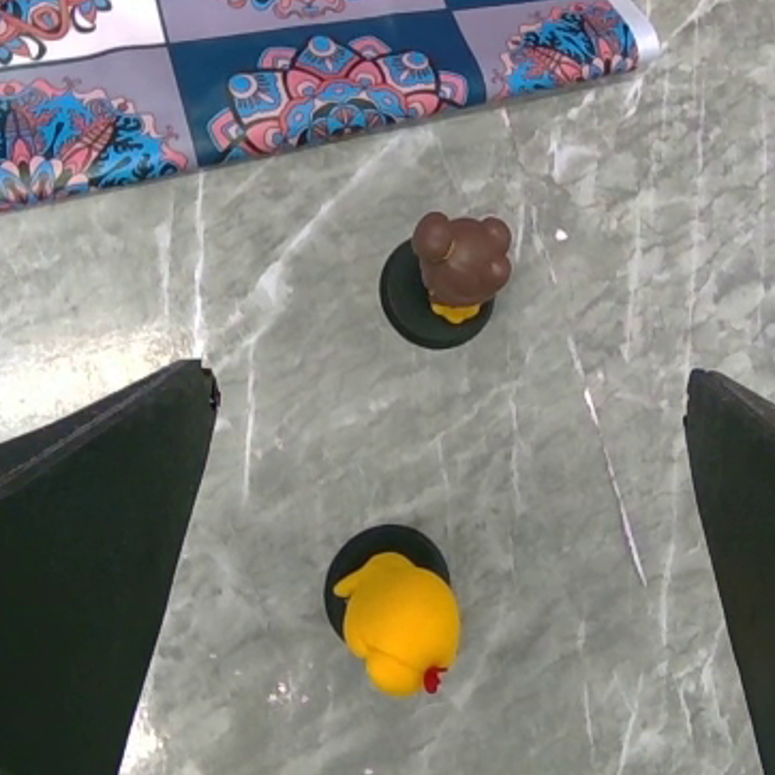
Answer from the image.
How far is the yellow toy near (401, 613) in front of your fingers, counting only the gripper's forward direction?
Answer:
0.5 centimeters forward.
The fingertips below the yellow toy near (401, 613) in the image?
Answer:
No.
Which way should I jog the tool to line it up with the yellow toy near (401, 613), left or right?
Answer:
Left, no doubt.
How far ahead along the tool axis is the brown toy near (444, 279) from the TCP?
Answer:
I'd say 10.6 centimeters.
